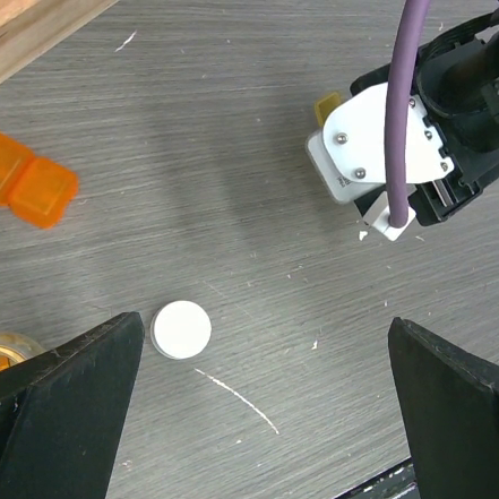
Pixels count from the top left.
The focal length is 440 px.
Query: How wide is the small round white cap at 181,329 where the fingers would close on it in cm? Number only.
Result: 4.0
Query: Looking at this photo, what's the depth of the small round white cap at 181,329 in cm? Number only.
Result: 29.8
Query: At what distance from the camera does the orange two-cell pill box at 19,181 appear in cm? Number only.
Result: 26.2
